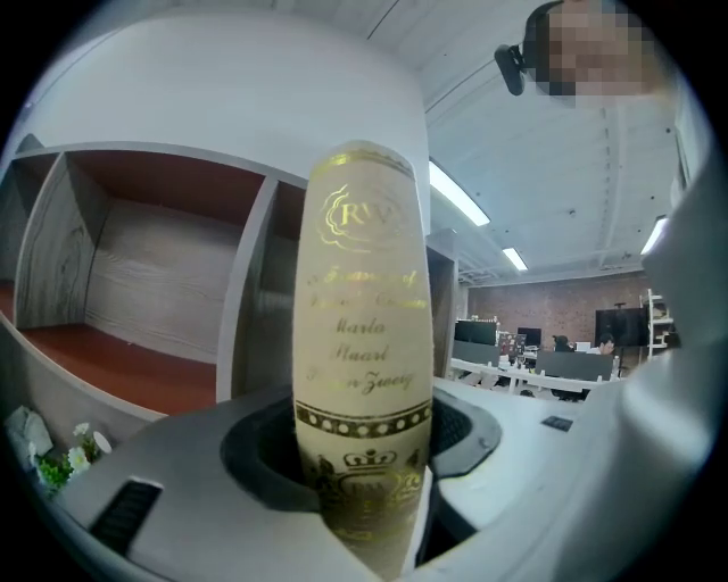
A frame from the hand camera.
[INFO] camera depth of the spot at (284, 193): 14.0 cm.
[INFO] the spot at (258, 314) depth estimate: 22.2 cm.
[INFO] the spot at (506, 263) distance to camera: 352.5 cm.
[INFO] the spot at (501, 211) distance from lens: 204.5 cm.
